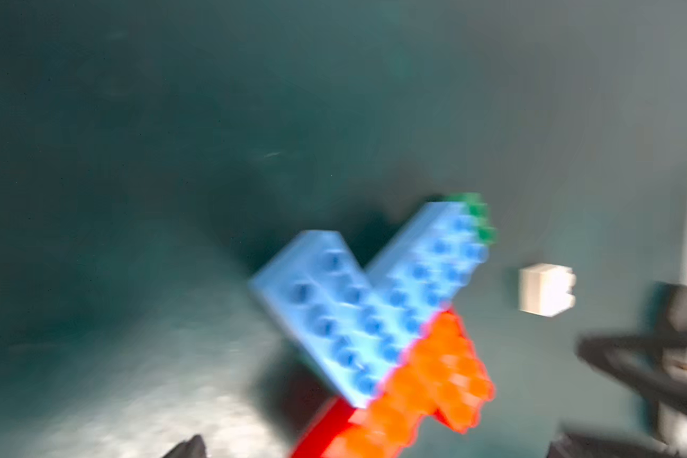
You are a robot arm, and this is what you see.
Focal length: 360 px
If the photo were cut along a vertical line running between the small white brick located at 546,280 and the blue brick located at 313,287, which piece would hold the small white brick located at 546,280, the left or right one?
right
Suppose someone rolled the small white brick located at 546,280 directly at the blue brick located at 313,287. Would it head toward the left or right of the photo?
left
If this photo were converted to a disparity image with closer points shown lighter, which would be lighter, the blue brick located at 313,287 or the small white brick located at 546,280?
the blue brick
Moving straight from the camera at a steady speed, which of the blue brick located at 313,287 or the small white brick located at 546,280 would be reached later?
the small white brick
